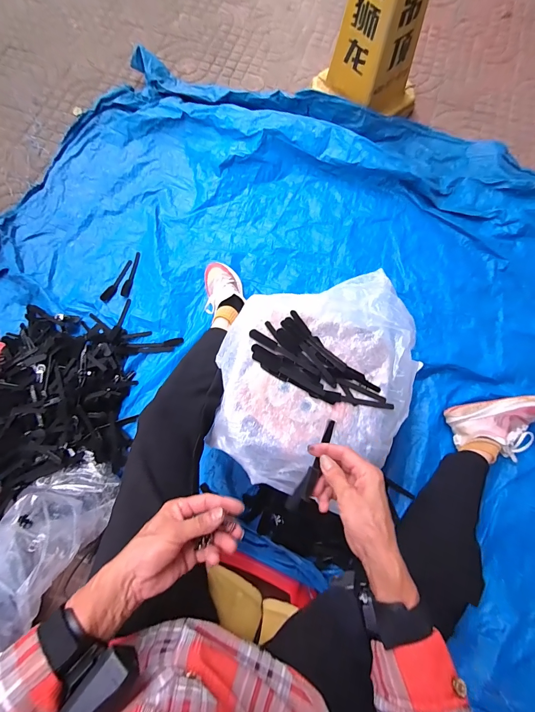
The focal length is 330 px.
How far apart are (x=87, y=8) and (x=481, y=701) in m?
2.436

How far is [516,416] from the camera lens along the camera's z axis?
754 millimetres

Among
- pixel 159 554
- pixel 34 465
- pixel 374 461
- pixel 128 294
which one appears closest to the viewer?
pixel 159 554

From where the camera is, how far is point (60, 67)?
120.9 centimetres

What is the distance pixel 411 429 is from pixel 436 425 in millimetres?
62

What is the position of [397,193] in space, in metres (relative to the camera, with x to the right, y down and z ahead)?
(0.398, -0.498, 1.011)

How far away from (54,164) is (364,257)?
1018mm

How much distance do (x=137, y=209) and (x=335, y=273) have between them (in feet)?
2.077

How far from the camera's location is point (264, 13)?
1308 millimetres

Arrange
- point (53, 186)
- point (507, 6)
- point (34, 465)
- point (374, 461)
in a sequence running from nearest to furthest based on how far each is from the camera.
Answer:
point (374, 461), point (34, 465), point (53, 186), point (507, 6)

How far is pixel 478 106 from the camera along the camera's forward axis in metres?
1.162

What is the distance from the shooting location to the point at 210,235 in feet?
3.217

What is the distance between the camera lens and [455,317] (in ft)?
2.979

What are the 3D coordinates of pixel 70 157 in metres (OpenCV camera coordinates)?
(-0.639, -0.645, 1.068)

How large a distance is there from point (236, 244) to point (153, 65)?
70.7 centimetres

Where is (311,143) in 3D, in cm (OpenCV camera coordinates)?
(13.2, -63.6, 98.7)

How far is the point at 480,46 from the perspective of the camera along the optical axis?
4.170 ft

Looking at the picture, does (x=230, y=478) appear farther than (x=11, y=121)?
No

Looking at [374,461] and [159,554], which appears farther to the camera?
[374,461]

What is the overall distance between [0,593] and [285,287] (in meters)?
0.893

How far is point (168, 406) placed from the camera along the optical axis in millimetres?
532

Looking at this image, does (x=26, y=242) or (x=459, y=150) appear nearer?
(x=26, y=242)

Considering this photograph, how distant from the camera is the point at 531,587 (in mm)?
735
